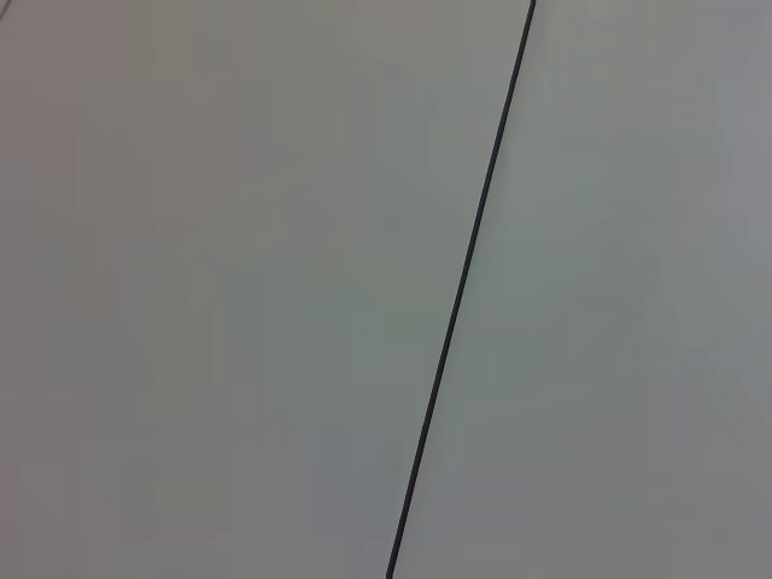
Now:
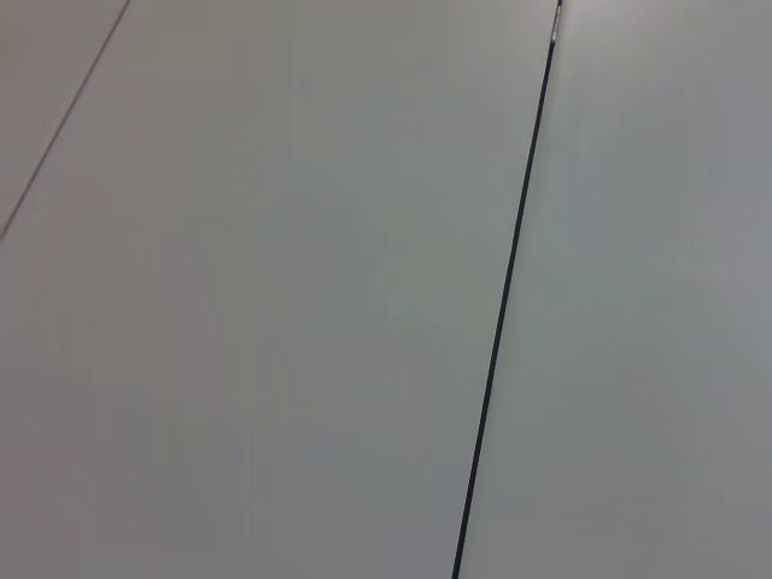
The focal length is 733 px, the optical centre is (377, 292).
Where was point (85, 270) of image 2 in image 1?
[56, 112]
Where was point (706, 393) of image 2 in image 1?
[688, 256]
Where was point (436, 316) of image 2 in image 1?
[420, 173]
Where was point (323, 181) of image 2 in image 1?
[308, 27]
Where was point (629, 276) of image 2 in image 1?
[621, 137]
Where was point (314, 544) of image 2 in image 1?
[288, 389]
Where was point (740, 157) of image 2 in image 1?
[747, 16]
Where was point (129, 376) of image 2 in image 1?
[103, 222]
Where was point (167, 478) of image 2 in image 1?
[142, 322]
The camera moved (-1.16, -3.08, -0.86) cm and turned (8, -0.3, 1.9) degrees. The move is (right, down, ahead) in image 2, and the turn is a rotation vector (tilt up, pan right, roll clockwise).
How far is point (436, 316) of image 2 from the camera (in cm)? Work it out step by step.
Match in image 1: (420, 173)
Lens distortion: small
Corrected for the turn = (420, 173) rotated by (-8, 0.3, -1.9) degrees = (421, 275)
Parallax in y = 275 - 316 = -41 px
Pixels from centre = 275 - 292 = -17 px
Depth = (focal length × move down - pixels from centre × move ahead) / parallax = (733 × (-3.08) - (-17) × (-0.86)) / (-41) = (-2257.64 - 14.62) / (-41) = -2272.26 / (-41) = 55.4 cm
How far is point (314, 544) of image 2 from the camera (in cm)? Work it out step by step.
Match in image 1: (288, 389)
Lens distortion: small
Corrected for the turn = (288, 389) rotated by (-8, 0.3, -1.9) degrees = (294, 499)
Parallax in y = 499 - 544 = -45 px
Pixels from centre = 499 - 292 = 207 px
Depth = (focal length × move down - pixels from centre × move ahead) / parallax = (733 × (-3.08) - 207 × (-0.86)) / (-45) = (-2257.64 - (-178.02)) / (-45) = -2079.62 / (-45) = 46.2 cm
